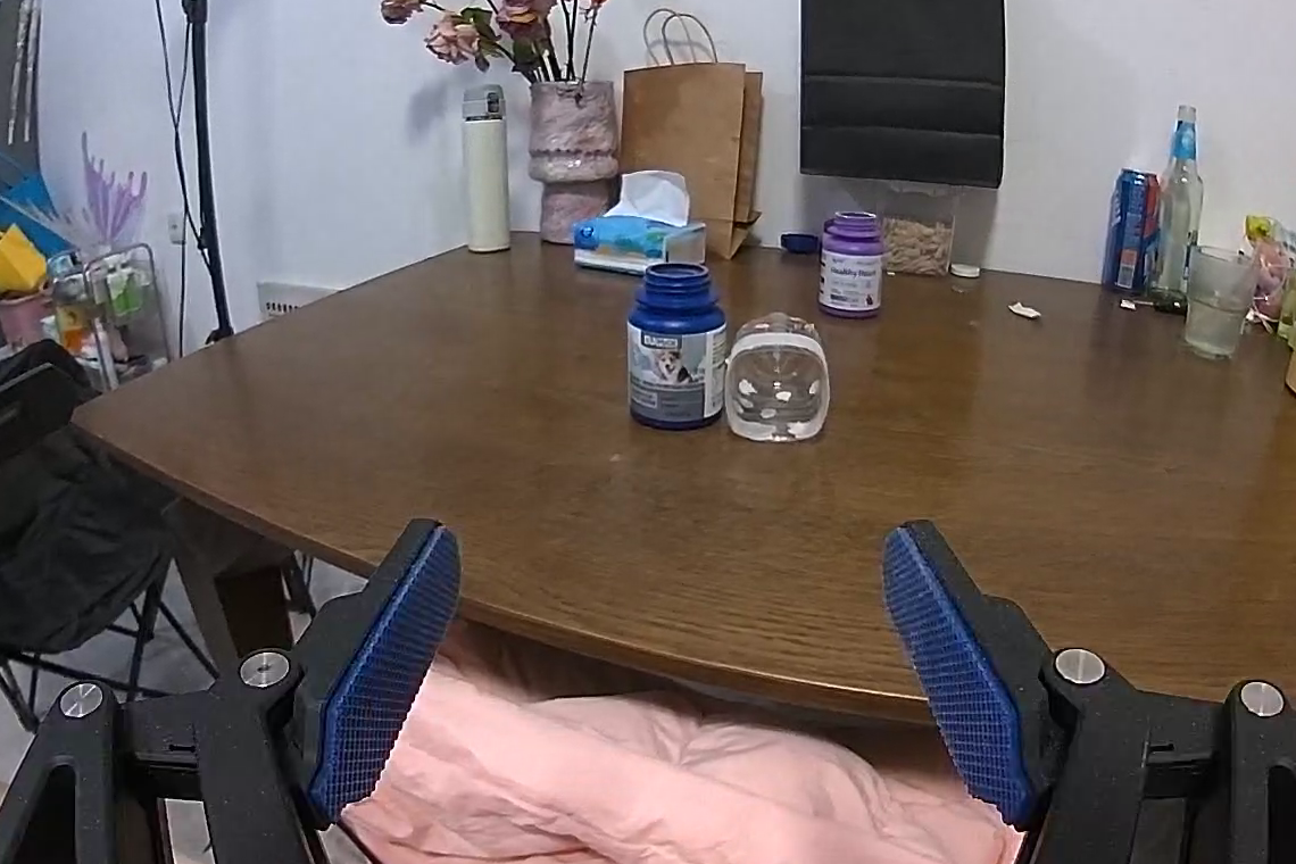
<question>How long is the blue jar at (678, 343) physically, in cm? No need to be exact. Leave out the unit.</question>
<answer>11</answer>
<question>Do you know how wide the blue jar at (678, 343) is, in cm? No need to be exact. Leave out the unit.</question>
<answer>6</answer>
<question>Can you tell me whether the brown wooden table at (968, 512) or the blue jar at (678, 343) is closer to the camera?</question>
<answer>brown wooden table</answer>
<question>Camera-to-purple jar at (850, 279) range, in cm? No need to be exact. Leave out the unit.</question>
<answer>66</answer>
